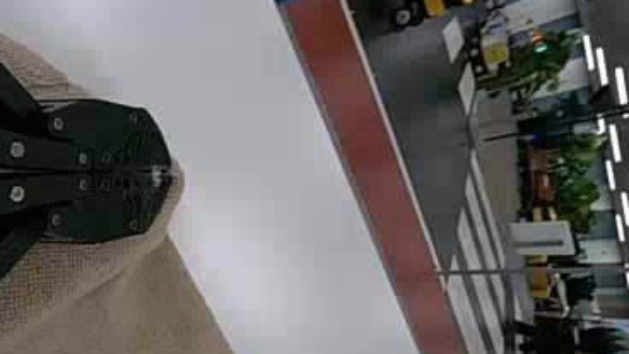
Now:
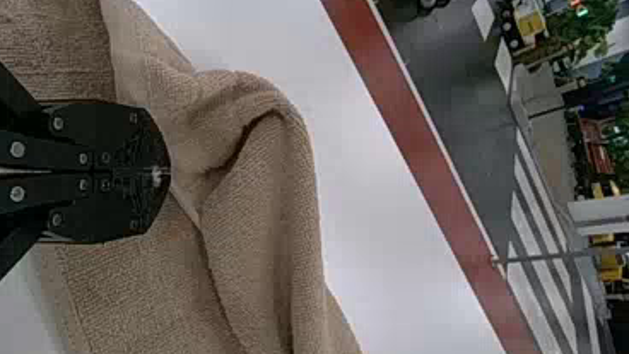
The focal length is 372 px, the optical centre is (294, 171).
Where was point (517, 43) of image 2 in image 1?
[481, 69]
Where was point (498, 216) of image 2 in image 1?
[445, 230]
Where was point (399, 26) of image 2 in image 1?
[372, 38]
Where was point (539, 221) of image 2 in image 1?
[482, 238]
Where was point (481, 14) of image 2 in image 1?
[451, 37]
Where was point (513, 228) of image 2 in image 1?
[458, 242]
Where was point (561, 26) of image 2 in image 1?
[522, 59]
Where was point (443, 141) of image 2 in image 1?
[402, 154]
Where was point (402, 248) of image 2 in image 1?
[331, 249]
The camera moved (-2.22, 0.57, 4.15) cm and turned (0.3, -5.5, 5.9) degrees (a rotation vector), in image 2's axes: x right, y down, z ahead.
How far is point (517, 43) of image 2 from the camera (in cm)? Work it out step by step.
Match in image 1: (481, 69)
Lens distortion: small
With the camera's turn undone = (481, 69) rotated by (-0.3, 5.5, -5.9) degrees = (515, 44)
Parallax in x = 515 - 517 = -2 px, too small to triangulate
Estimated depth ≈ 752.4 cm
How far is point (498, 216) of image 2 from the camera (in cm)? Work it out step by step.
Match in image 1: (445, 230)
Lens distortion: small
With the camera's turn undone = (445, 230) rotated by (-0.3, 5.5, -5.9) degrees = (494, 216)
Parallax in x = 494 - 498 = -4 px, too small to triangulate
Estimated depth ≈ 375.4 cm
